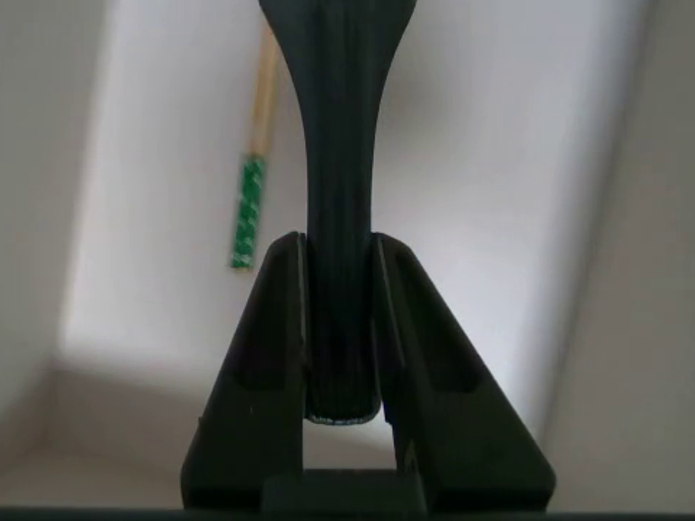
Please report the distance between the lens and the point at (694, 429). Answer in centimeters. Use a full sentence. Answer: The range from the camera to the point at (694, 429) is 18.0 cm.
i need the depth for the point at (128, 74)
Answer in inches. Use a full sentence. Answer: The point at (128, 74) sits 11.2 in from the camera.
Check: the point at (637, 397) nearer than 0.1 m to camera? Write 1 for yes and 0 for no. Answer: 0
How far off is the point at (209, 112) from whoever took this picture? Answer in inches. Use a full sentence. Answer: In this image, the depth of the point at (209, 112) is roughly 11.3 in.
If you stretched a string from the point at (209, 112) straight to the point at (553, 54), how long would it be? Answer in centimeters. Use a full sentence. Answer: As the crow flies, the point at (209, 112) to the point at (553, 54) is 20.3 cm.
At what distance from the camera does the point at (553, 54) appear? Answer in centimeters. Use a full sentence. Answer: Seen from the camera, the point at (553, 54) lies at a depth of 27.6 cm.
